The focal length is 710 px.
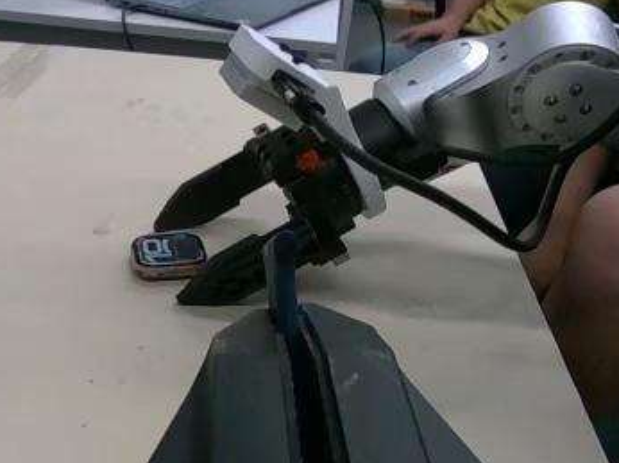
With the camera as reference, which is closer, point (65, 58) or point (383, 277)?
point (383, 277)

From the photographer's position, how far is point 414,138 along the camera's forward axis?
382 millimetres

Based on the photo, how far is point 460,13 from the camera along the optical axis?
145.7 centimetres

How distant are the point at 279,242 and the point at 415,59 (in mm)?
331

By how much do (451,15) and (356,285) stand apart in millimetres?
1188

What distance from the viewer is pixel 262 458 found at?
6.4 centimetres

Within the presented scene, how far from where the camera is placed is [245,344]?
0.080 m

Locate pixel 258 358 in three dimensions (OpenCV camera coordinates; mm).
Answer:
(-6, 14, 76)

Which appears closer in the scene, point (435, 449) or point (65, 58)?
point (435, 449)

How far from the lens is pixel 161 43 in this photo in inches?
33.39

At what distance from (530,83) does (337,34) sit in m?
0.537

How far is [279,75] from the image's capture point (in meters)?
0.330

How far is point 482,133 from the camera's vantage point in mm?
378

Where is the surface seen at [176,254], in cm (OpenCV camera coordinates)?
(-7.2, 1.2, 37.6)

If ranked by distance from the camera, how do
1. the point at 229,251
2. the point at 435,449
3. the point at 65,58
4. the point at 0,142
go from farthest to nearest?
the point at 65,58, the point at 0,142, the point at 229,251, the point at 435,449

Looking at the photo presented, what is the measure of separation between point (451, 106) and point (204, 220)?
0.494ft

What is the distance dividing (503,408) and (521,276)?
0.112 m

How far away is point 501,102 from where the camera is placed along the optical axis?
1.206 feet

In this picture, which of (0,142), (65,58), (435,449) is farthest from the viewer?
(65,58)

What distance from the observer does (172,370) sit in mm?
310

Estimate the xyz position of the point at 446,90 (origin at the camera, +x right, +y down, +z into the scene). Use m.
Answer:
(0.070, -0.073, 0.378)

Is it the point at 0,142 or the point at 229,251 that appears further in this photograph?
the point at 0,142

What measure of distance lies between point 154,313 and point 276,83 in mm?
125
